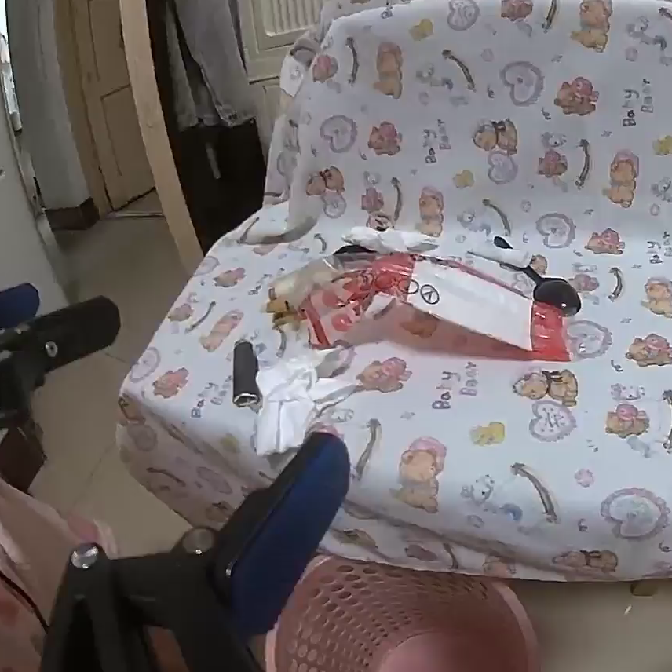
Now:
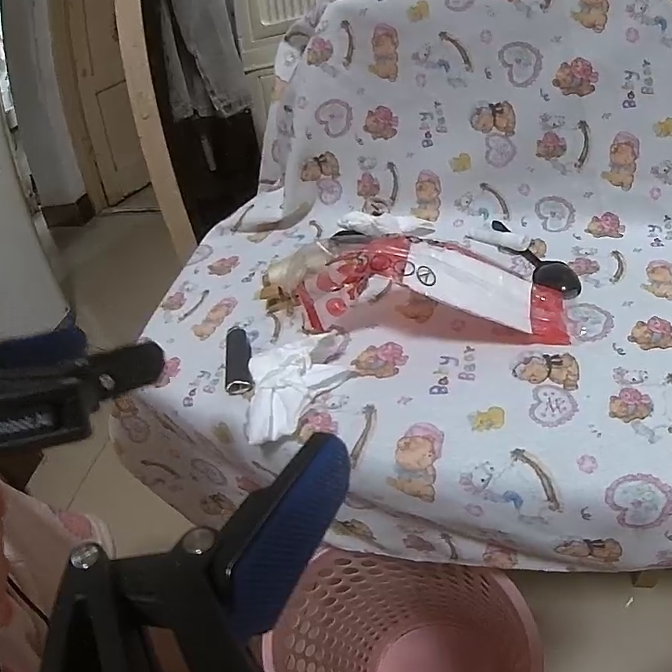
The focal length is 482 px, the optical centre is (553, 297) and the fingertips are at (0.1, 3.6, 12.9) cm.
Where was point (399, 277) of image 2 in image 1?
[403, 295]
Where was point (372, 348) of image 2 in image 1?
[376, 363]
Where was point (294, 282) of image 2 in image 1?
[300, 297]
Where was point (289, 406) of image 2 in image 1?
[296, 419]
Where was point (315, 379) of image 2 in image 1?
[321, 393]
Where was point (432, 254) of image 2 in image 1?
[435, 273]
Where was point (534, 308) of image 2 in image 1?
[534, 326]
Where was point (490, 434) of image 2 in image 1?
[491, 448]
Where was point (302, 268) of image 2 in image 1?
[309, 284]
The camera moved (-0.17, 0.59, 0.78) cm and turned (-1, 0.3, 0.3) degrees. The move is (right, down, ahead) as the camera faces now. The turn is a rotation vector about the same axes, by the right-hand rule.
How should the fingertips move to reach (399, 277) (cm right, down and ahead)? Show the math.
Match in image 1: (403, 295)
Lens distortion: too large to triangulate
Estimated depth ≈ 24.5 cm
Right of the camera ≈ -8.2 cm
Down from the camera ≈ -1.0 cm
Offset = (right, down, depth) − fingertips = (-8.2, -1.0, 24.5) − (0.1, 3.6, 12.9) = (-8.3, -4.6, 11.6) cm
Between the fingers? no
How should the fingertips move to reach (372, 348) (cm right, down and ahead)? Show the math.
Match in image 1: (376, 363)
Lens distortion: small
Corrected for the turn = (376, 363) rotated by (1, -0.3, -0.3) degrees = (374, 355)
Shift in y = 355 − 348 = 7 px, too small to triangulate
Estimated depth ≈ 27.8 cm
Right of the camera ≈ -11.1 cm
Down from the camera ≈ 3.2 cm
Offset = (right, down, depth) − fingertips = (-11.1, 3.2, 27.8) − (0.1, 3.6, 12.9) = (-11.2, -0.4, 14.9) cm
Between the fingers? no
